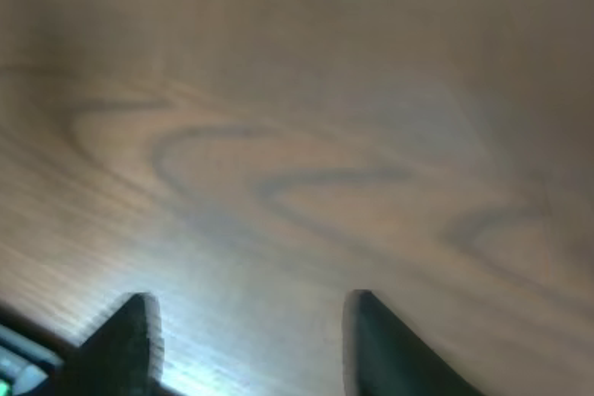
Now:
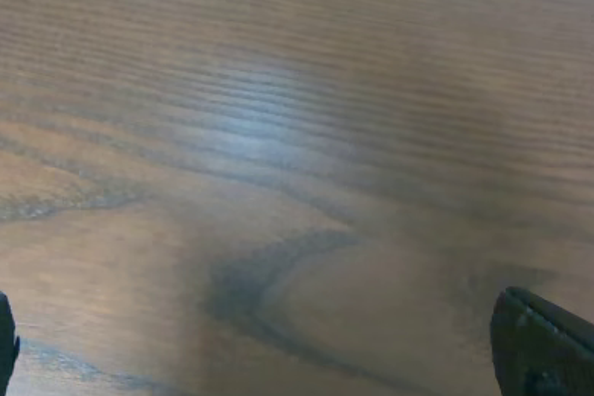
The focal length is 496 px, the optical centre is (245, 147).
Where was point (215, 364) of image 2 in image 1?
[445, 267]
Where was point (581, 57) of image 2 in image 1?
out of view
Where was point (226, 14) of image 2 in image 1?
[465, 59]
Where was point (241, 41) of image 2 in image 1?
[474, 79]
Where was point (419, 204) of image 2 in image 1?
[583, 198]
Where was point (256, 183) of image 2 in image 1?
[476, 174]
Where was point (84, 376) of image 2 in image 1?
[378, 262]
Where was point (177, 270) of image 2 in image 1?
[426, 217]
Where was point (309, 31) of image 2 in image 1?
[523, 72]
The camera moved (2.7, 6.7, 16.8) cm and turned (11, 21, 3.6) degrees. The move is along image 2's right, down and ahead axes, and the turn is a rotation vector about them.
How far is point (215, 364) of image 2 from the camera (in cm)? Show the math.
Same point in image 1: (445, 267)
Lens distortion: small
Corrected for the turn = (445, 267) rotated by (-11, -21, -3.6) degrees = (269, 353)
Shift in x = 269 − 215 = 54 px
Pixels from centre = 269 − 245 = 24 px
Depth = (focal length × move right − pixels from centre × move ahead) / shift = (496 × 2.7 − 24 × 16.8) / 54 = (1339.2 − 403.2) / 54 = 936 / 54 = 17.3 cm
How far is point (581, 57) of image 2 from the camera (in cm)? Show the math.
Same point in image 1: out of view, so can't triangulate
Depth ≈ 24.0 cm
